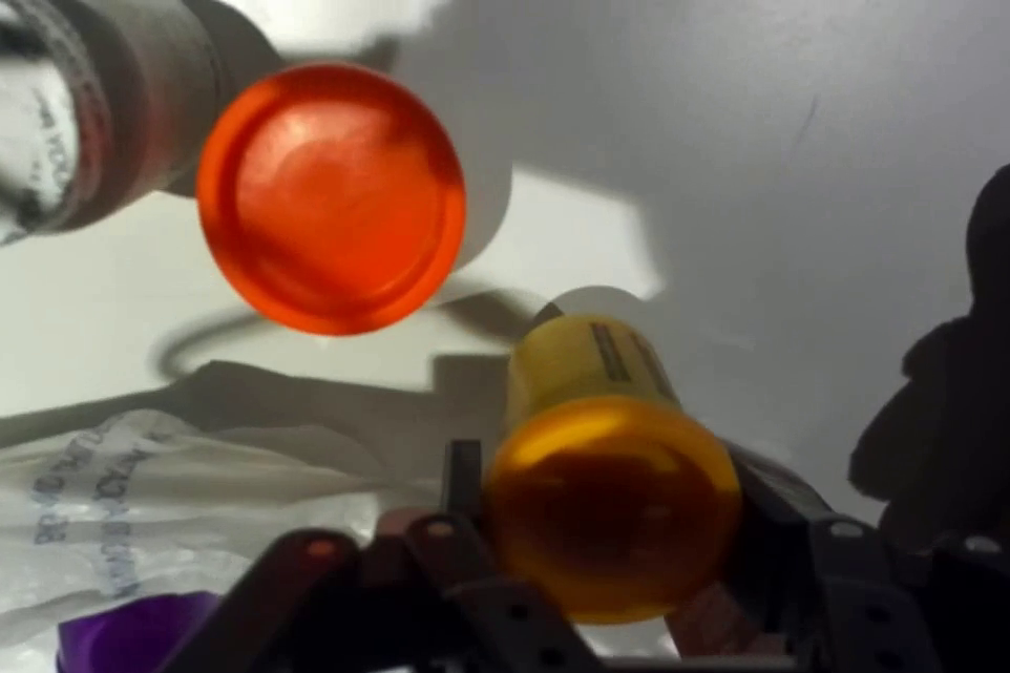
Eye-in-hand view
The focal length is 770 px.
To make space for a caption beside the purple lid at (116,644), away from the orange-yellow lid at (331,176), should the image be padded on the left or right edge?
left
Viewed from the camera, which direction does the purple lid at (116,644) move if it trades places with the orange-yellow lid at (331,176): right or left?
right
